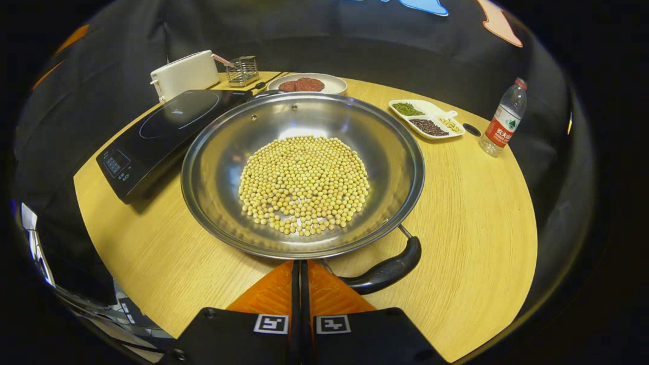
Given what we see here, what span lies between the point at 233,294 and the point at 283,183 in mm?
159

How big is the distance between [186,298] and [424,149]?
43.6 cm

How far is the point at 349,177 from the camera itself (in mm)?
245

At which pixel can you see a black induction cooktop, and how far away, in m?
(159, 133), 0.258 m

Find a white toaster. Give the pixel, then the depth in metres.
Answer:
[184,72], 0.389 metres

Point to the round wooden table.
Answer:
(477, 211)

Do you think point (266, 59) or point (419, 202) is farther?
point (266, 59)

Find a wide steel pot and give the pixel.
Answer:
[214, 163]

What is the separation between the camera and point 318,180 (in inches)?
9.51

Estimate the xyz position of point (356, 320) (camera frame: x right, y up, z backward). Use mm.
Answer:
(17, -69, -67)

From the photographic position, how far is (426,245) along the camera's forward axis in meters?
0.200

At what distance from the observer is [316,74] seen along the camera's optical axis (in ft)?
1.642

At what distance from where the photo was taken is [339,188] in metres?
0.235

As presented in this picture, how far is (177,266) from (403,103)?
562mm

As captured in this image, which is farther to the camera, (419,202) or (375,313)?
(419,202)

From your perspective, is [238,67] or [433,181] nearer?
[433,181]

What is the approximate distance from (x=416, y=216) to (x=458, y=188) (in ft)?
0.344

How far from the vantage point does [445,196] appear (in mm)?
249

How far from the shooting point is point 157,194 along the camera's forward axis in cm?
22.7

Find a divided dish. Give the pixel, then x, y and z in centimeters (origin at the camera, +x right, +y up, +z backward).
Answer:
(428,120), at (23.8, 15.4, -37.8)

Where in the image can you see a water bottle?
(501, 120)

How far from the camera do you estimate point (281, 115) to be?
0.902 feet

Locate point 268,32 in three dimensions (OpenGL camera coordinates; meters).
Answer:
(-0.181, 0.629, -0.499)
